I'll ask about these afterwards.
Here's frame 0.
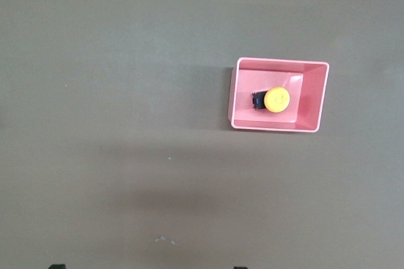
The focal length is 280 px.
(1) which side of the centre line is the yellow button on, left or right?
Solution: right
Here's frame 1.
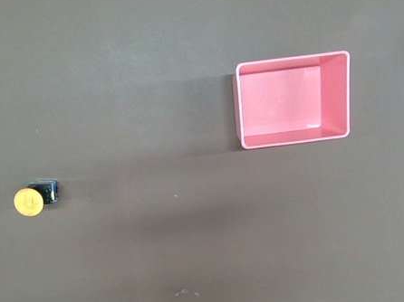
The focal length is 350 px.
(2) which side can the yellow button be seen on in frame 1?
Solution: left
